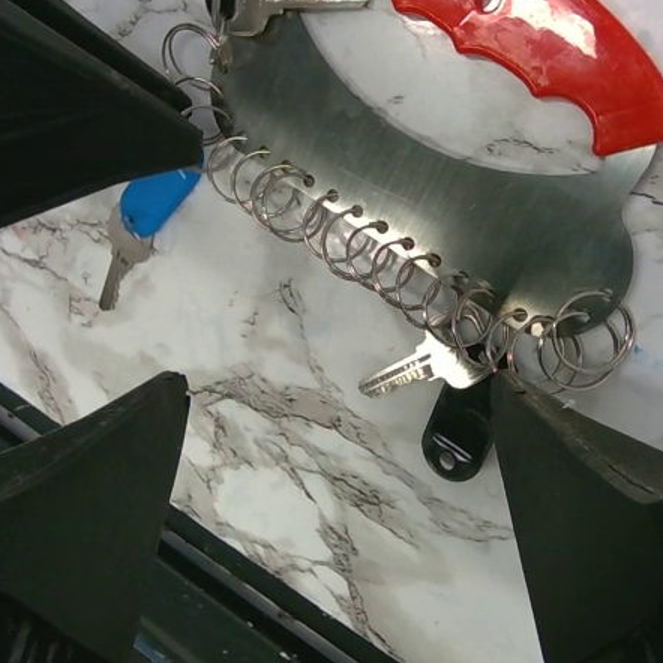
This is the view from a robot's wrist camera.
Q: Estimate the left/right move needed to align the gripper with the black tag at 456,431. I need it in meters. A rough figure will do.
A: Approximately 0.04 m to the right.
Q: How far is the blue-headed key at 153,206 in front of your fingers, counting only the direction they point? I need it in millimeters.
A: Around 96 mm to go.
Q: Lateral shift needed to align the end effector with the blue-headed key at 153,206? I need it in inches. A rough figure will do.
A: About 3 in to the left.
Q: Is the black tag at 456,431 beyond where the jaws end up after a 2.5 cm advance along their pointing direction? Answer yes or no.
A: no
